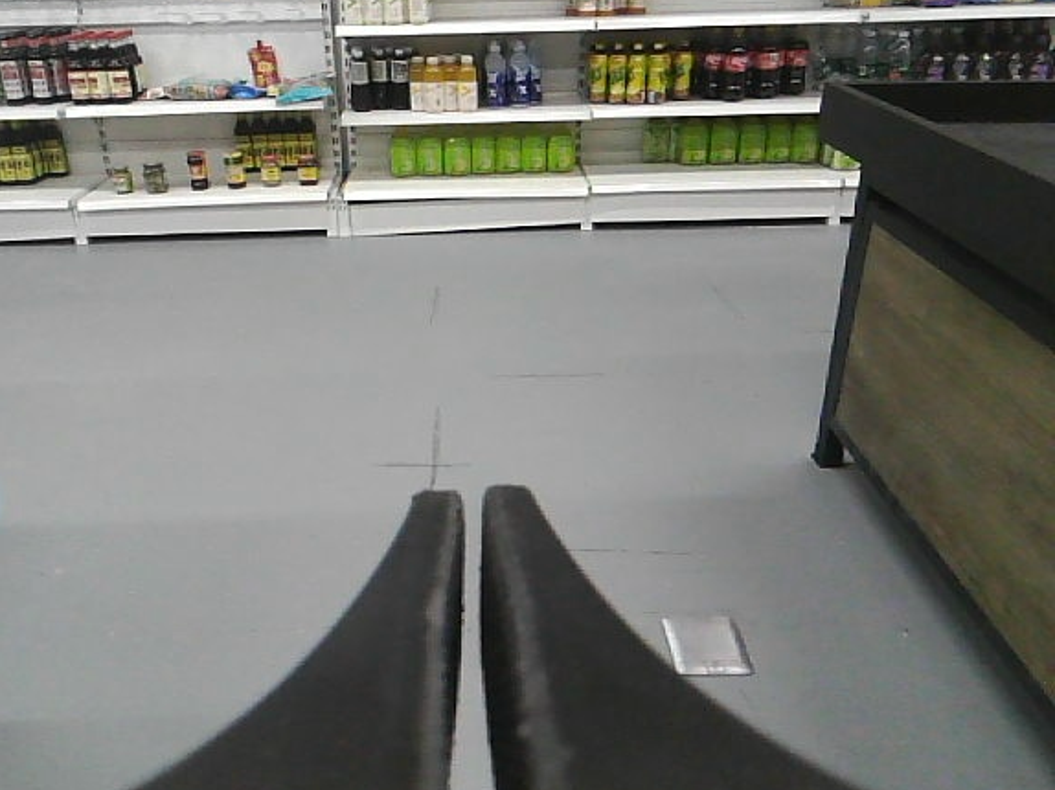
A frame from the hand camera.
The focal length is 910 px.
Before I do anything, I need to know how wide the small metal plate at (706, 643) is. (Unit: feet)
~0.4 ft

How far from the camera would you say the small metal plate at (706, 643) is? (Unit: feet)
~4.6 ft

